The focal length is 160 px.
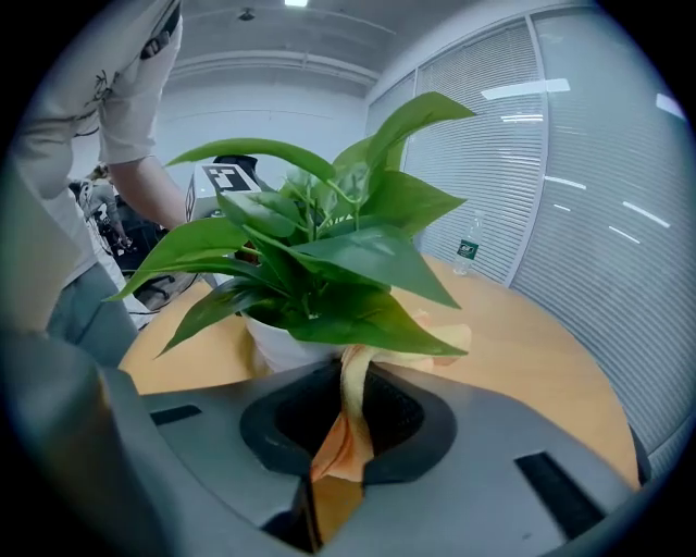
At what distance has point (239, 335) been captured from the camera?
0.602 feet

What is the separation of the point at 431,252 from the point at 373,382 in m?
1.156

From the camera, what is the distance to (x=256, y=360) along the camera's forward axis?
0.158 m

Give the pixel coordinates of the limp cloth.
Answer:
(350, 422)

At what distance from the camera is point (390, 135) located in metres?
0.073

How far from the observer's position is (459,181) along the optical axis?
0.805 metres

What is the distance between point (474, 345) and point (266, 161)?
277.0 cm

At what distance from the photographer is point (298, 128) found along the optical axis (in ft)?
5.856

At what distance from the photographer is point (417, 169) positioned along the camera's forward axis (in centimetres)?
112.1

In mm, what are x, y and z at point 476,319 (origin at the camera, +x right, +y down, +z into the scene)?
(254, 82, 283)

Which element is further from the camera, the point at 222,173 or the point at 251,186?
the point at 251,186

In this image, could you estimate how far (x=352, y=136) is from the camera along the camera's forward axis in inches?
75.89

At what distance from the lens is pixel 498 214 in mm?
622

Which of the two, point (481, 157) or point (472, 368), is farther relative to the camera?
point (481, 157)

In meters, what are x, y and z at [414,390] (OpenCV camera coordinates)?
(0.029, 0.052, 0.066)

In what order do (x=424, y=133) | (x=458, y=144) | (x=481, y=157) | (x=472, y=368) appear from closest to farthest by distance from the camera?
(x=472, y=368), (x=481, y=157), (x=458, y=144), (x=424, y=133)

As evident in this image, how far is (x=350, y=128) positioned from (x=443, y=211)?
9.050 ft

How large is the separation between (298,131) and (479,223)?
2606mm
